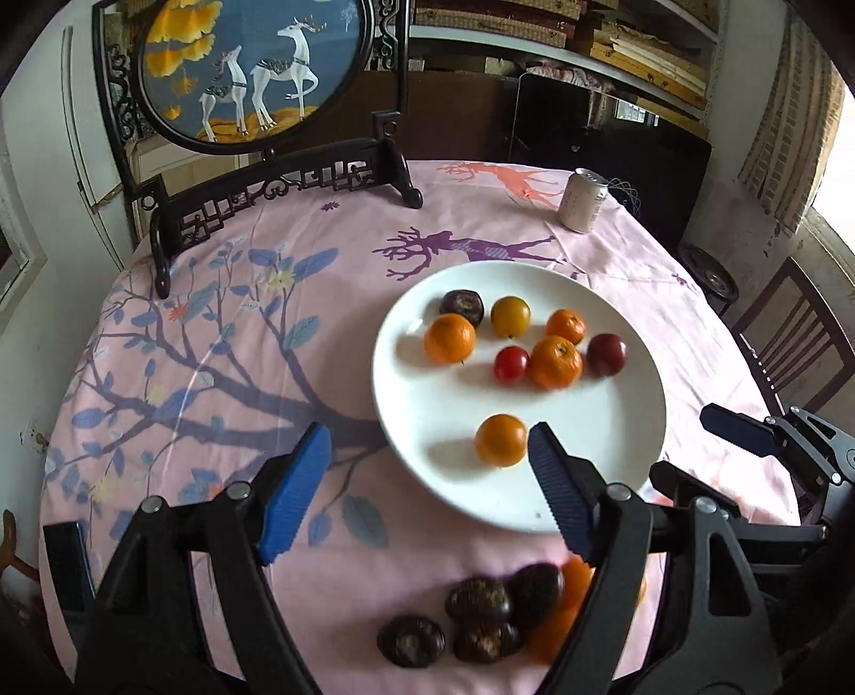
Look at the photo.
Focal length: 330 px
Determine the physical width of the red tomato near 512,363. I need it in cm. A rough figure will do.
3
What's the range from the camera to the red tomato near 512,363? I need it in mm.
252
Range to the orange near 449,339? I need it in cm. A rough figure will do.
25
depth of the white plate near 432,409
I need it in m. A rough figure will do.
0.25
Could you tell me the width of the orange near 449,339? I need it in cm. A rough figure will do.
4
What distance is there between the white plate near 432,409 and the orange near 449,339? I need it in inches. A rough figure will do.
2
